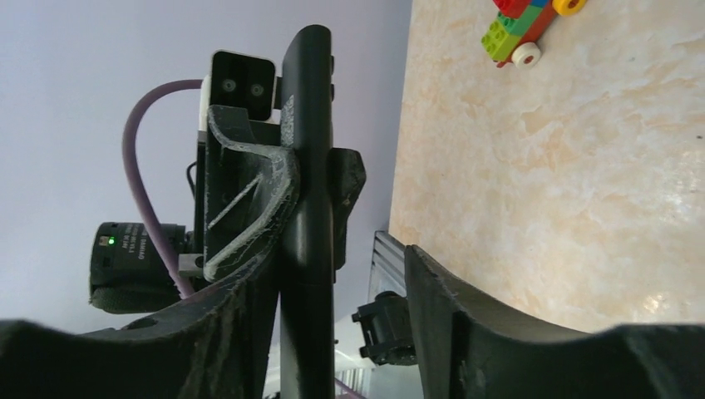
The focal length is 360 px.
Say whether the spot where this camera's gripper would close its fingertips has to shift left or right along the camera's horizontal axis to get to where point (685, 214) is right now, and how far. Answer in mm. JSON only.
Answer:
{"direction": "right", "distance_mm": 257}

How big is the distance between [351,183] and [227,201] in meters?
0.085

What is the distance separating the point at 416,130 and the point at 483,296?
57.3 cm

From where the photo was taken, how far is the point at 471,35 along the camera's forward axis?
1.633 feet

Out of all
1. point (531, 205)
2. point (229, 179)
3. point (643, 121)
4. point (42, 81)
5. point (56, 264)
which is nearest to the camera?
point (229, 179)

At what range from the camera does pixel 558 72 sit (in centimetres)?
37.2

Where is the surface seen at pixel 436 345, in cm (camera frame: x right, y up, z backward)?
(2.3, -3.9, -9.8)

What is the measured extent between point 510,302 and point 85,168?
2.233 ft

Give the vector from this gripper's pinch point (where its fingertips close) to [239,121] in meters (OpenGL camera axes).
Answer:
(-0.057, 0.064, -0.045)

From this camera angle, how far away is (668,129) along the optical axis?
280mm

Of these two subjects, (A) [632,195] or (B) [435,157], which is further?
(B) [435,157]

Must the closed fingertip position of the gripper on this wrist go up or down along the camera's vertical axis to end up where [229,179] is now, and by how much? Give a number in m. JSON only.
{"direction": "up", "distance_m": 0.032}

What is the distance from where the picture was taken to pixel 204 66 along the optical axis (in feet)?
2.012

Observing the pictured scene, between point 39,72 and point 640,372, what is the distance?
0.745m

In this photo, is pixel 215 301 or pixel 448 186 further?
pixel 448 186

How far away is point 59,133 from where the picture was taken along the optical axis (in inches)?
22.33

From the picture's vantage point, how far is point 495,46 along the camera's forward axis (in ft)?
1.283

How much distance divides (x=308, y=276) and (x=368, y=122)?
65.0 centimetres

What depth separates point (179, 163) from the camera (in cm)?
63.8

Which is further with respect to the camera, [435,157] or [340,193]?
[435,157]

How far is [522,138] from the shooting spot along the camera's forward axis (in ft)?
1.370

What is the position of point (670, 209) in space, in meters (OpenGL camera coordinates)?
(0.250, -0.006, -0.279)

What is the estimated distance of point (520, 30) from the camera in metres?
0.372

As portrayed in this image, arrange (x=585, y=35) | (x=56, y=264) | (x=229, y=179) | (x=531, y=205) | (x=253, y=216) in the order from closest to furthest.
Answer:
1. (x=253, y=216)
2. (x=229, y=179)
3. (x=585, y=35)
4. (x=531, y=205)
5. (x=56, y=264)

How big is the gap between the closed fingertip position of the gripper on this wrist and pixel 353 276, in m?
0.685

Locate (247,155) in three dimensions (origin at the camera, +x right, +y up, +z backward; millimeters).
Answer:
(-47, 21, -160)

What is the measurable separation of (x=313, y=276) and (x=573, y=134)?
0.348 meters
